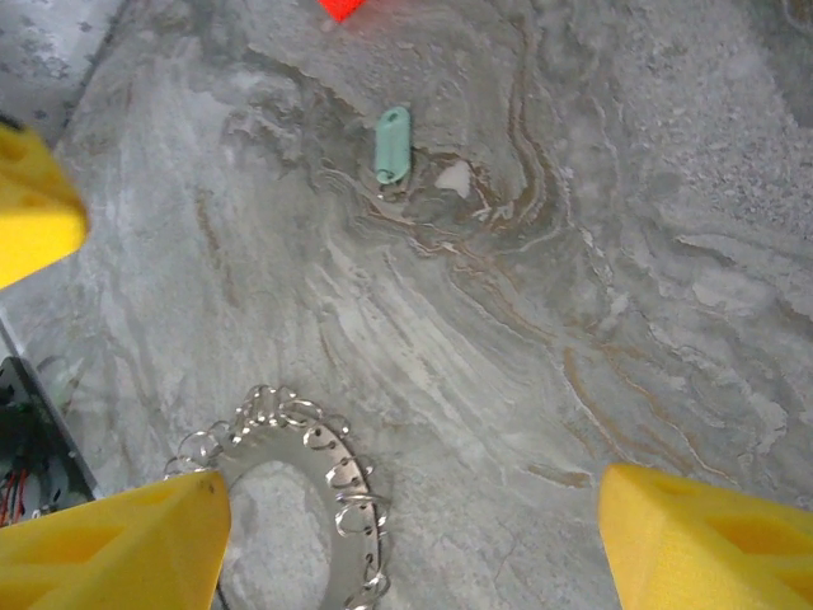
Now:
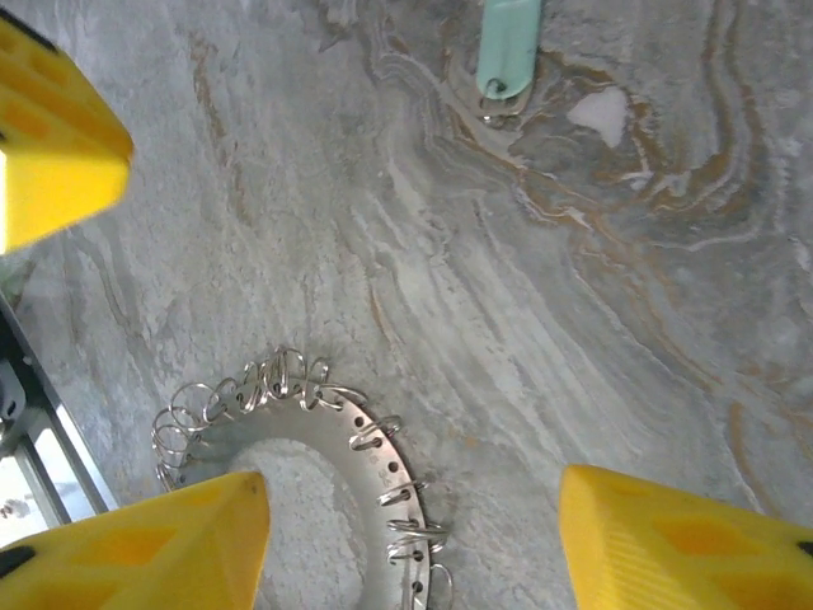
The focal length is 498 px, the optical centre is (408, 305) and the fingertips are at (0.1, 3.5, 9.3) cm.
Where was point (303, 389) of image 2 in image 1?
[276, 415]
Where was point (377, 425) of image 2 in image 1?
[332, 431]
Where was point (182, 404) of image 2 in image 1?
[186, 453]
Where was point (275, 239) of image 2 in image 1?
[254, 312]
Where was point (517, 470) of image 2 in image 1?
[432, 440]
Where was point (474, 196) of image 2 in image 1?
[383, 249]
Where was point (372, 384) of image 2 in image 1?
[327, 402]
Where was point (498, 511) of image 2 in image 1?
[423, 477]
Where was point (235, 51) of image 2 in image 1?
[225, 191]
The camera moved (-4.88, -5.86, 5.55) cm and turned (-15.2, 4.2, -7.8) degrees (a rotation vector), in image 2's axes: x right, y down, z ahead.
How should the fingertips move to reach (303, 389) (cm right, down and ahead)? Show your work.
Match in image 1: (276, 415)
Lens distortion: small
Without the rotation = (276, 415) rotated by (15.2, -4.2, 7.8) degrees = (234, 261)
Shift in y = 261 - 389 = -128 px
Pixels from centre = 261 - 305 = -44 px
Depth = (focal length * move down - pixels from centre * move ahead) / shift = (498 * (-5.86) - (-44) * 5.55) / (-128) = (-2918.28 - (-244.2)) / (-128) = -2674.08 / (-128) = 20.9 cm
Right of the camera = (x - centre x) * depth / focal length = (303 - 408) * 20.9 / 498 = -4.4 cm
Down from the camera = (y - centre y) * depth / focal length = (389 - 305) * 20.9 / 498 = 3.5 cm
From the fingertips = (right, down, depth) - fingertips = (-4.4, 3.5, 20.9) - (0.1, 3.5, 9.3) = (-4.5, 0.0, 11.6) cm
Between the fingers? no
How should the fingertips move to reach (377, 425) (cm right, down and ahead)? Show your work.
Match in image 1: (332, 431)
Lens distortion: small
Without the rotation = (332, 431) rotated by (15.2, -4.2, 7.8) degrees = (289, 284)
Shift in y = 284 - 425 = -141 px
Pixels from centre = 284 - 305 = -21 px
Depth = (focal length * move down - pixels from centre * move ahead) / shift = (498 * (-5.86) - (-21) * 5.55) / (-141) = (-2918.28 - (-116.55)) / (-141) = -2801.73 / (-141) = 19.9 cm
Right of the camera = (x - centre x) * depth / focal length = (377 - 408) * 19.9 / 498 = -1.2 cm
Down from the camera = (y - centre y) * depth / focal length = (425 - 305) * 19.9 / 498 = 4.8 cm
From the fingertips = (right, down, depth) - fingertips = (-1.2, 4.8, 19.9) - (0.1, 3.5, 9.3) = (-1.3, 1.3, 10.6) cm
Between the fingers? no
